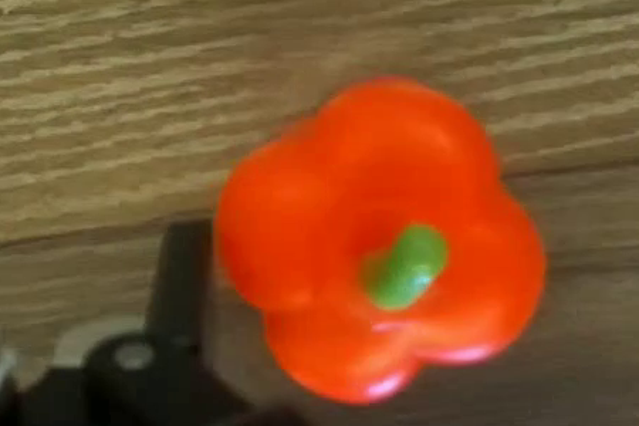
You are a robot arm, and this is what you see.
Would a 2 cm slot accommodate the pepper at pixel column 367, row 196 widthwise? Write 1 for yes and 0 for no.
0
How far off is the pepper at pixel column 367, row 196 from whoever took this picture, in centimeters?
16.9 cm
